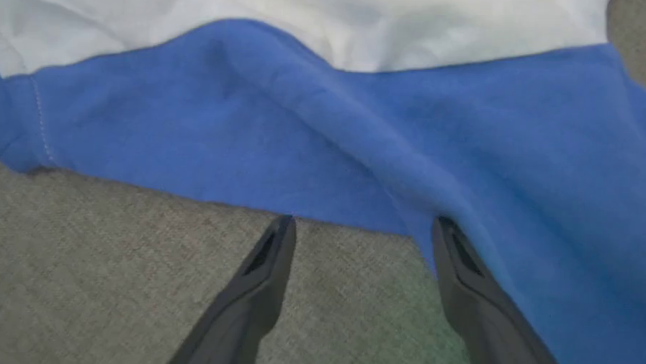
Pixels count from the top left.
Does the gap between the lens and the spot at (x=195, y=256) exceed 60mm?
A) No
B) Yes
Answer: B)
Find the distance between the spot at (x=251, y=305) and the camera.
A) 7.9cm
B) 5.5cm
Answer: A)
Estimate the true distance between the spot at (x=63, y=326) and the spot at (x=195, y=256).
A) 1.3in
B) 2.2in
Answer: B)
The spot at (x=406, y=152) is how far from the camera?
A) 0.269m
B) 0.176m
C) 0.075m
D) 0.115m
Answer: D)
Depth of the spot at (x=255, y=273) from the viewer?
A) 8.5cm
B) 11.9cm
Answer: A)
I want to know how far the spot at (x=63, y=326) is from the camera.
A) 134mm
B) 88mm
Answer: A)
